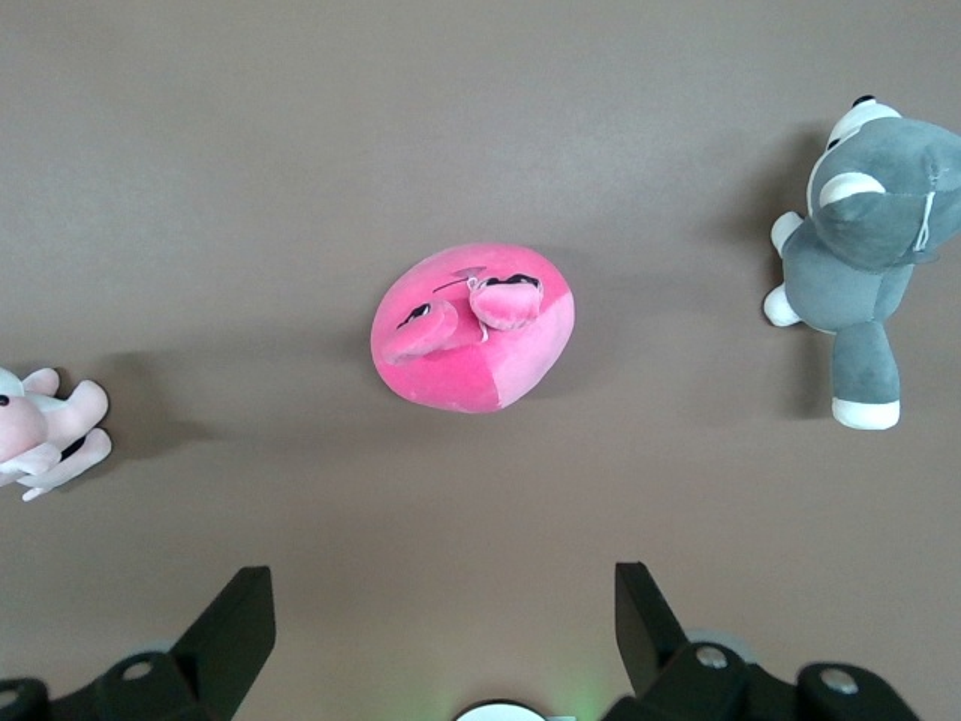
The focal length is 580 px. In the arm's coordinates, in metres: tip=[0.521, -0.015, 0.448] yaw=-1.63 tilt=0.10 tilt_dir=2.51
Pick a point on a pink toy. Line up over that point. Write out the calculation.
Pink toy: at (473, 331)
Going straight down, the gripper lands at: (487, 361)
Error right in the picture: about -0.011 m
Error up in the picture: about 0.025 m
Picture right, in the arm's axes = (cos(yaw), sin(yaw)) = (cos(-1.63), sin(-1.63)) = (-0.059, -0.998)
Picture up, in the arm's axes = (-sin(yaw), cos(yaw)) = (0.998, -0.059)
Move = error right * picture right + error up * picture up = -0.011 * (-0.059, -0.998) + 0.025 * (0.998, -0.059) = (0.026, 0.010) m
New position = tip + move = (0.521, -0.015) + (0.026, 0.010) = (0.547, -0.005) m
Distance to move = sqrt(0.026^2 + 0.010^2) = 0.028 m
Lined up to begin with (within 0.02 m)? 0.028 >= 0.02, so no
